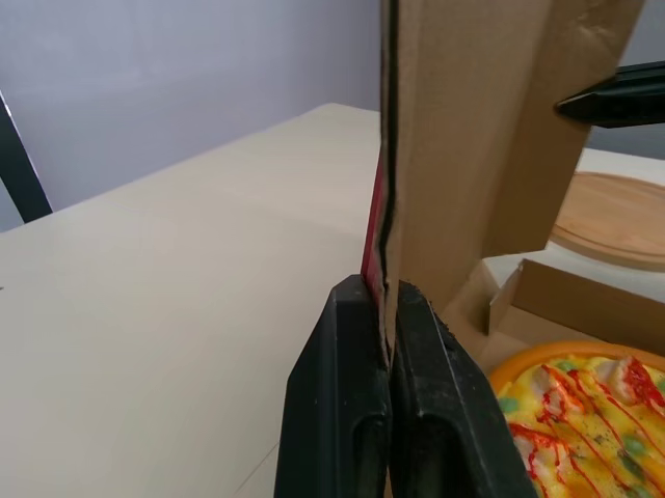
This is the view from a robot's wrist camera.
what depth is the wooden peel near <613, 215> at 43.4 centimetres.
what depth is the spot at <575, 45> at 20.4 centimetres.
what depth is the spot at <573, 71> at 21.0 centimetres.
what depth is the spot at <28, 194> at 54.7 centimetres.
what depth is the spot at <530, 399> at 22.5 centimetres.
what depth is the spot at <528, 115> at 22.6 centimetres.
